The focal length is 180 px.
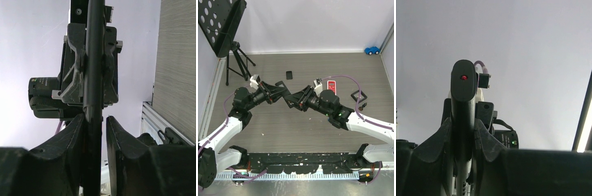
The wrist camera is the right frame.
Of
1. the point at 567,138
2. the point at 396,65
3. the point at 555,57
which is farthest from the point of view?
the point at 567,138

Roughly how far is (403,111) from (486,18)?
1.822ft

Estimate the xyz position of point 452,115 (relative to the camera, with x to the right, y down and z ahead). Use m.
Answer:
(-0.024, 0.010, 0.100)

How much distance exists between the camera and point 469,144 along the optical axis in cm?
11.4

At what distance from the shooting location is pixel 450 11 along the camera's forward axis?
71.0 cm

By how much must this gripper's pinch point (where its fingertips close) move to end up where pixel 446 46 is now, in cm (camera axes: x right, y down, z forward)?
(-17.6, -24.0, 59.2)

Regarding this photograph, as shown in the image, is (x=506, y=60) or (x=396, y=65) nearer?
(x=396, y=65)

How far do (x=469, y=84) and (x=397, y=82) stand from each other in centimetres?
74.9

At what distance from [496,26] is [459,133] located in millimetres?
742

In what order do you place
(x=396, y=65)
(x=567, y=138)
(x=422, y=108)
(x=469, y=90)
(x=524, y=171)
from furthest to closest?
(x=567, y=138) → (x=422, y=108) → (x=396, y=65) → (x=469, y=90) → (x=524, y=171)

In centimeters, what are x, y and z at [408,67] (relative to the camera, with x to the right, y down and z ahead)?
(-37.1, -13.3, 71.8)

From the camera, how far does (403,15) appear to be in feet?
2.184

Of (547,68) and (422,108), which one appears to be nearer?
(422,108)

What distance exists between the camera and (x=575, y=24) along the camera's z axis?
33.57 inches

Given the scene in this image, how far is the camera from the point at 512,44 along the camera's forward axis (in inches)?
31.66

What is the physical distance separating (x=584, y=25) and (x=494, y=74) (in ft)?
1.509

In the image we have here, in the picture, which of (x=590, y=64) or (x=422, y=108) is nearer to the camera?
(x=422, y=108)

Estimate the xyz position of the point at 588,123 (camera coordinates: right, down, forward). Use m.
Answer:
(1.207, 0.332, 2.496)

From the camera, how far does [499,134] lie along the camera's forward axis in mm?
324

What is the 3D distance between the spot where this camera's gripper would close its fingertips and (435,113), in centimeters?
69.7

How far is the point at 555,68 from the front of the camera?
882 mm

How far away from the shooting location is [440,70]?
755 millimetres

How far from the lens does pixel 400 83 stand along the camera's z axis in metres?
0.725

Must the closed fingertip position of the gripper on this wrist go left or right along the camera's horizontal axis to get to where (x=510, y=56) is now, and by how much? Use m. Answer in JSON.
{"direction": "right", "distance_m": 0.100}

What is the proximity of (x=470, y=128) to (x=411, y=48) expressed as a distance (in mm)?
723

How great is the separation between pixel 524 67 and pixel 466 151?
764 millimetres

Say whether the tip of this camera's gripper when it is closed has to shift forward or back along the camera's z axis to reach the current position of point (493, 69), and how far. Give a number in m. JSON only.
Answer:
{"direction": "forward", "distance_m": 0.664}
